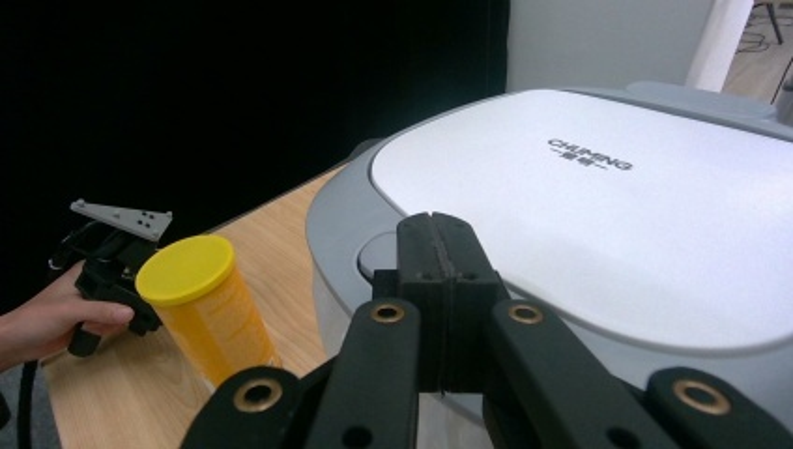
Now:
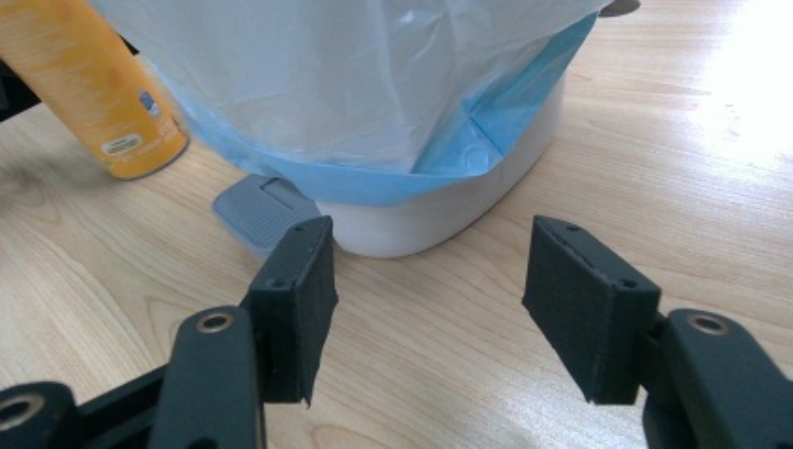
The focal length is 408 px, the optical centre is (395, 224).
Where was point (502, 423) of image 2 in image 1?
out of view
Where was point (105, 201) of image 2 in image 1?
hidden
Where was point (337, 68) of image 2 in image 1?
out of view
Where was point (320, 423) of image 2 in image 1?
out of view
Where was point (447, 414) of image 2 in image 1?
out of view
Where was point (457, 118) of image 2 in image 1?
out of view
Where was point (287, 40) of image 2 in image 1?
out of view
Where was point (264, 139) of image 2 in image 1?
out of view
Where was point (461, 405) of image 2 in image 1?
out of view
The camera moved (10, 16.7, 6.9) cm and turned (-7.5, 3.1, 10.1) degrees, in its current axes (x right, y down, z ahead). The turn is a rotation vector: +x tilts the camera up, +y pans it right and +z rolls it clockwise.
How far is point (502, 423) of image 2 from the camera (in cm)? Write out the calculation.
In image 1: out of view, so can't triangulate
Depth by eye: about 14.2 cm
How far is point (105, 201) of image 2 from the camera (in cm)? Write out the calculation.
In image 1: hidden, so can't triangulate
Depth by eye: about 30.1 cm
